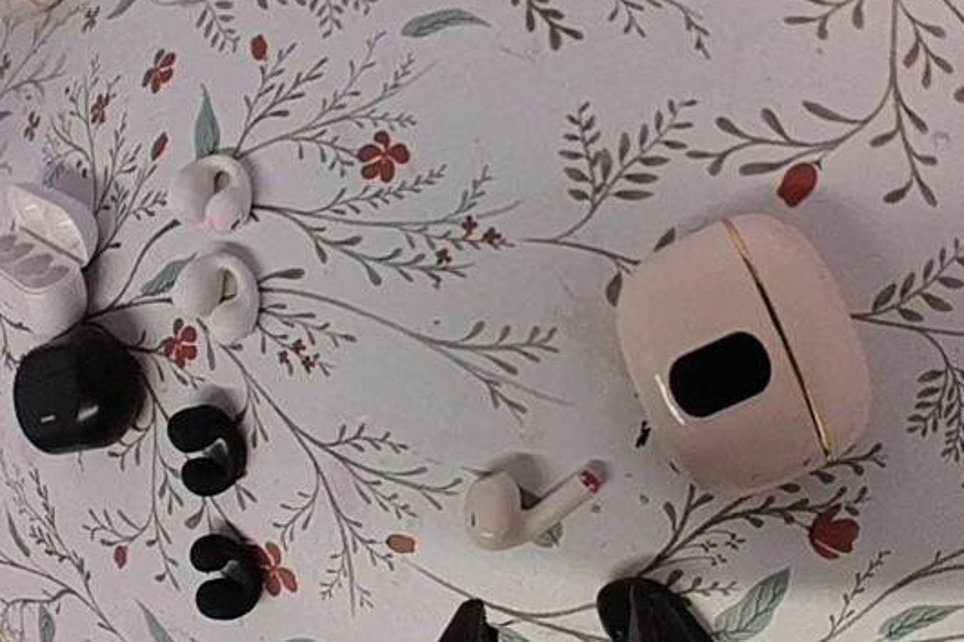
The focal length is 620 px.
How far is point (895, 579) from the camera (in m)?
0.121
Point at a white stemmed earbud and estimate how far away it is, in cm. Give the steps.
Location: (501, 526)
Endpoints: (464, 513), (576, 508)
Size in the image = sqrt((576 - 464)**2 + (513 - 508)**2) = 112 px
Real size ~ 2.5 cm
Depth = focal length * real size / size in the image = 620 * 2.5 / 112 = 13.8 cm
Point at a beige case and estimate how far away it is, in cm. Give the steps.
Location: (746, 273)
Endpoints: (641, 398), (846, 312)
Size in the image = sqrt((846 - 641)**2 + (398 - 312)**2) = 222 px
Real size ~ 4.2 cm
Depth = focal length * real size / size in the image = 620 * 4.2 / 222 = 11.7 cm
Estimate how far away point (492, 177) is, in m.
0.145
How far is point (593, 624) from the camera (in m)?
0.137
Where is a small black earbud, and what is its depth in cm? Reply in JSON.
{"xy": [206, 428], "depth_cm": 15.3}
